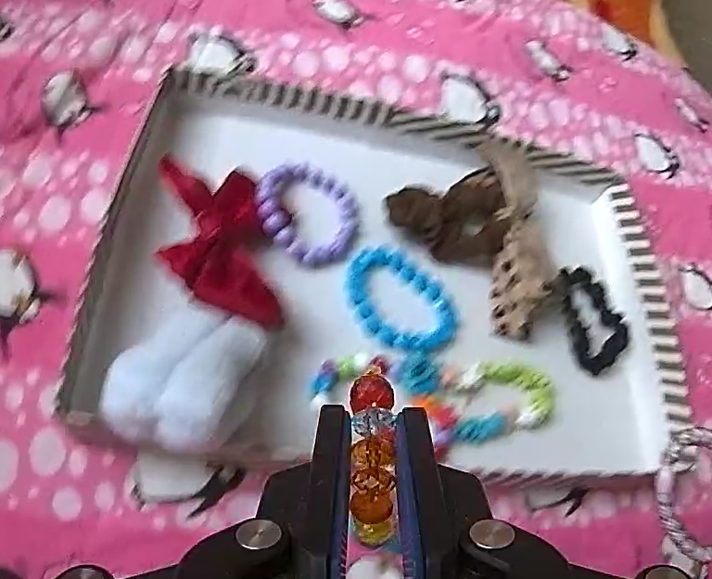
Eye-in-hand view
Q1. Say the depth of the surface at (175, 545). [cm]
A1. 22.2 cm

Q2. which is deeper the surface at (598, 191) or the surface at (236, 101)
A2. the surface at (598, 191)

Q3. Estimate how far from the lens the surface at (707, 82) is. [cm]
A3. 88.5 cm

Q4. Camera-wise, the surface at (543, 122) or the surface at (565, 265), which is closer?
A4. the surface at (565, 265)

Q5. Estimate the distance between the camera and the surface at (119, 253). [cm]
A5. 27.4 cm

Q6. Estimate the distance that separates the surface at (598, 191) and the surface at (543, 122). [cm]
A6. 8.1 cm

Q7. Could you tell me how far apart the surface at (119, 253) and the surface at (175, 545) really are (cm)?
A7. 14.5 cm

